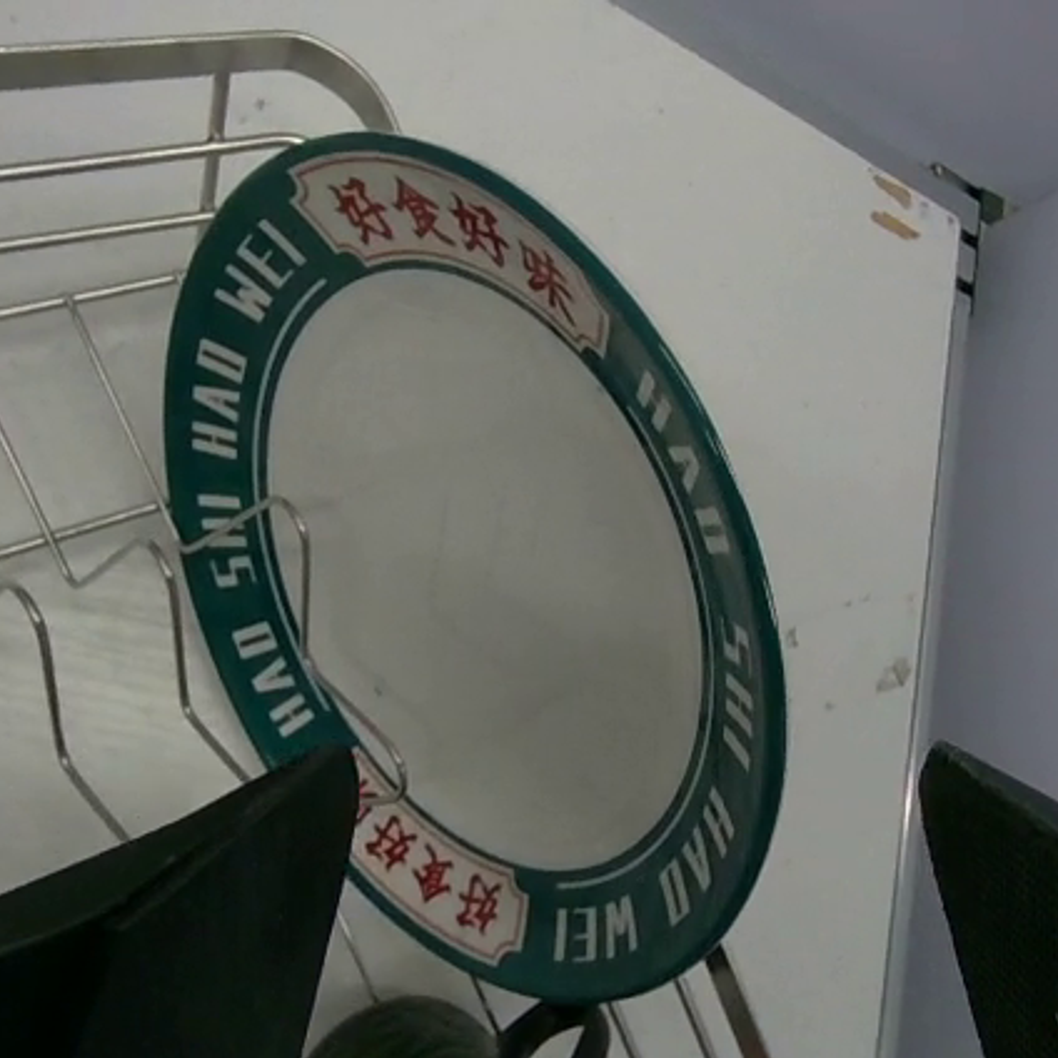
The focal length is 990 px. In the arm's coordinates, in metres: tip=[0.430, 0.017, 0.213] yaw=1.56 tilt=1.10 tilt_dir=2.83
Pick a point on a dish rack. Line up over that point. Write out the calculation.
Dish rack: at (51, 300)
Spot straight below the gripper: (329, 744)
Error right in the image ≈ -0.088 m
Error up in the image ≈ 0.119 m
Image right, in the arm's axes = (cos(yaw), sin(yaw)) = (cos(1.56), sin(1.56)) = (0.011, 1.000)
Image up, in the arm's axes = (-sin(yaw), cos(yaw)) = (-1.000, 0.011)
Move = error right × image right + error up × image up = -0.088 × (0.011, 1.000) + 0.119 × (-1.000, 0.011) = (-0.120, -0.087) m
New position = tip + move = (0.430, 0.017) + (-0.120, -0.087) = (0.310, -0.070) m
Distance to move = √((-0.120)² + (-0.087)²) = 0.148 m
Lined up before the move (within 0.02 m)? 0.148 ≥ 0.02, so no
